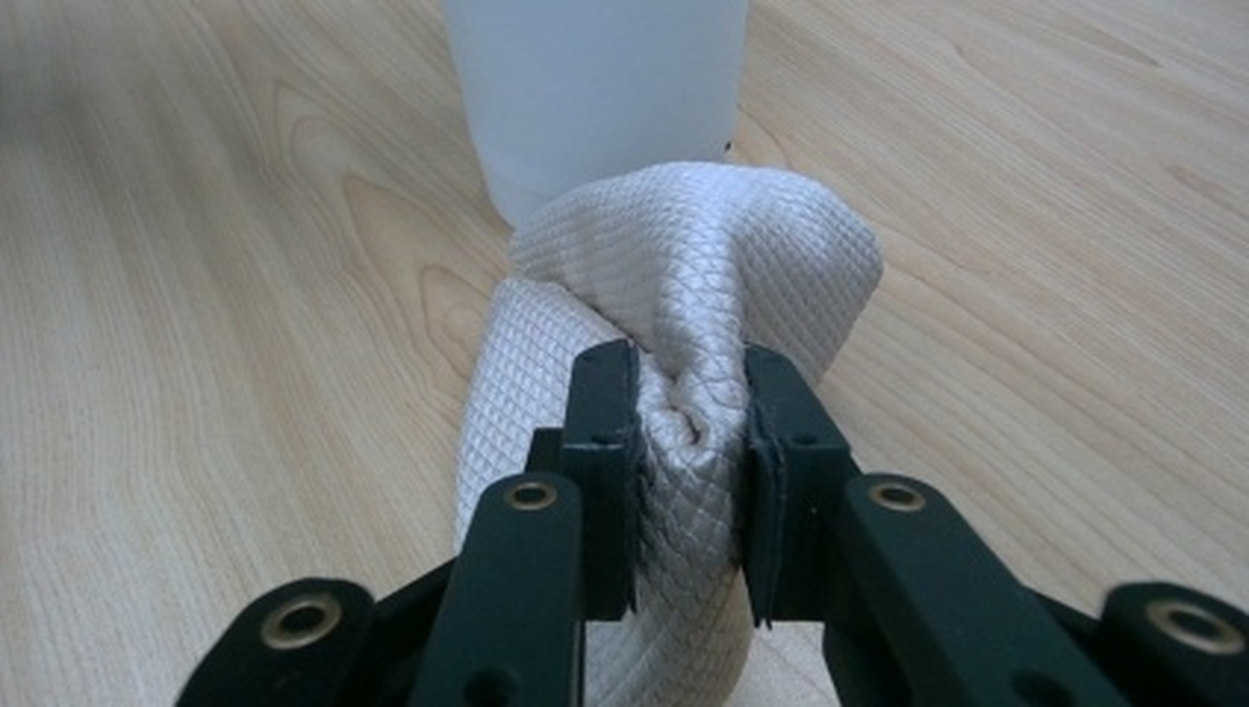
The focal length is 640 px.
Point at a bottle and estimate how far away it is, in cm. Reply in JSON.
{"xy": [596, 89], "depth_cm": 15.6}
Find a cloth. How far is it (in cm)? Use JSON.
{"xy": [693, 310], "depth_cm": 9.3}
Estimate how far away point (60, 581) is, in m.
0.151
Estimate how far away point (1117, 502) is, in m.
0.153
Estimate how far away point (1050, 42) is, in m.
0.257
